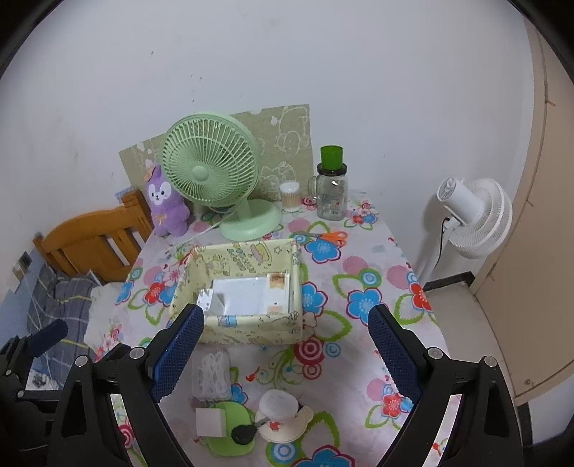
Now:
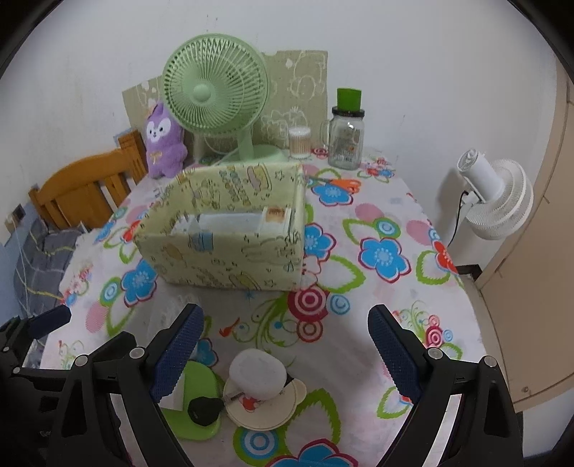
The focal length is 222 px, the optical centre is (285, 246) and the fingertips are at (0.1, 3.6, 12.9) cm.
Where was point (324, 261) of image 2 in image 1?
[319, 315]
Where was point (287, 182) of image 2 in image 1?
[284, 254]
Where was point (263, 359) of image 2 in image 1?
[281, 396]
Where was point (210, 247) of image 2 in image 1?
[234, 325]
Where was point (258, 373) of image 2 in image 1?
[278, 405]
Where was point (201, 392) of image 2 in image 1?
[239, 422]
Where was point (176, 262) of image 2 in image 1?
[207, 332]
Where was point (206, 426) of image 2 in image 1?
[245, 445]
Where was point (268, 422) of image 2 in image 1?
[289, 437]
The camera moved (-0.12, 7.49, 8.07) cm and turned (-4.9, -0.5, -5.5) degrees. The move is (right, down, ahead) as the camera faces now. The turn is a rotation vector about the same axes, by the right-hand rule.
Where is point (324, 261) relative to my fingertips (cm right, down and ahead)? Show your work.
In image 1: (319, 315)
Lens distortion: too large to triangulate
Depth ≈ 29.9 cm
Right of the camera = (x − centre x) × depth ÷ focal length = (324 − 285) × 29.9 ÷ 222 = 5.3 cm
Down from the camera = (y − centre y) × depth ÷ focal length = (261 − 246) × 29.9 ÷ 222 = 2.0 cm
From the fingertips = (right, down, depth) − fingertips = (5.3, 2.0, 29.9) − (0.1, 3.6, 12.9) = (5.2, -1.6, 17.0) cm
Would the fingertips close on that exact spot? no
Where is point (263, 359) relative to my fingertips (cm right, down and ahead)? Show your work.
In image 1: (281, 396)
Lens distortion: too large to triangulate
Depth ≈ 18.8 cm
Right of the camera ≈ -2.0 cm
Down from the camera ≈ 10.7 cm
From the fingertips = (right, down, depth) − fingertips = (-2.0, 10.7, 18.8) − (0.1, 3.6, 12.9) = (-2.1, 7.1, 5.9) cm
Would the fingertips close on that exact spot? no
